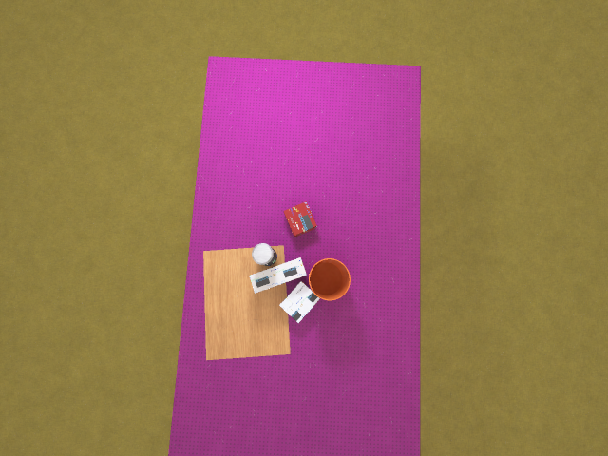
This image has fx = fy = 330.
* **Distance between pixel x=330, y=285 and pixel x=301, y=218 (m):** 0.20 m
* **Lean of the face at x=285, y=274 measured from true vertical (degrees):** 90 degrees
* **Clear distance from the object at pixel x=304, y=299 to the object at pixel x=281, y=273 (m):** 0.01 m
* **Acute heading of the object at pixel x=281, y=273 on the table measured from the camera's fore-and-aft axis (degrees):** 72 degrees
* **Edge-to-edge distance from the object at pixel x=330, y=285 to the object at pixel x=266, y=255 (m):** 0.10 m
